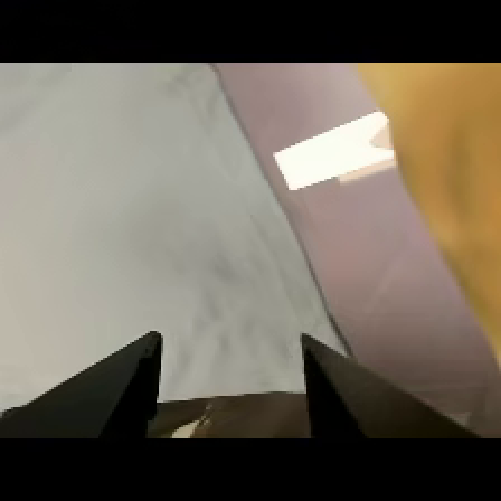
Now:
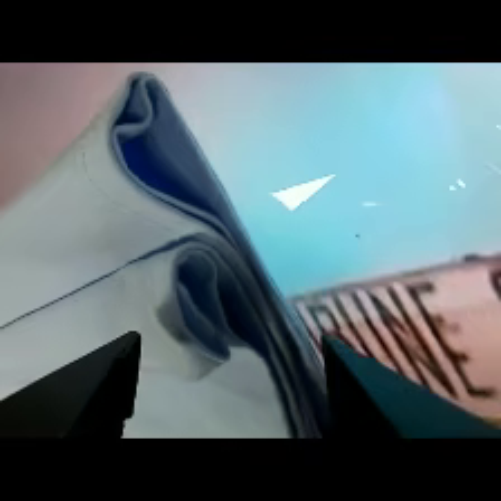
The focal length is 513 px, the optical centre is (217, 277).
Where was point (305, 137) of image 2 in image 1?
out of view
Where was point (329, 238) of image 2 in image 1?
out of view
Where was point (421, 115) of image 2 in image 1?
out of view
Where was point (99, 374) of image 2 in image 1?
on the gripper
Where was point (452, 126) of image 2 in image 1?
out of view
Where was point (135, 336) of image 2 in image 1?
on the gripper
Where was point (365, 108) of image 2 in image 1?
out of view
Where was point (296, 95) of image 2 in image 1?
out of view
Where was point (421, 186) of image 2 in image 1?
out of view
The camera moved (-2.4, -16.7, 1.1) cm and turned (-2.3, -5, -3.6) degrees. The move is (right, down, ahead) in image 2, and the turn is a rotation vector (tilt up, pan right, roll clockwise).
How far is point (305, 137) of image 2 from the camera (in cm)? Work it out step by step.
In image 1: out of view, so can't triangulate
Estimated depth ≈ 14.8 cm
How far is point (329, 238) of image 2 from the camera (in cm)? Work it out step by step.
In image 1: out of view, so can't triangulate
Estimated depth ≈ 16.0 cm
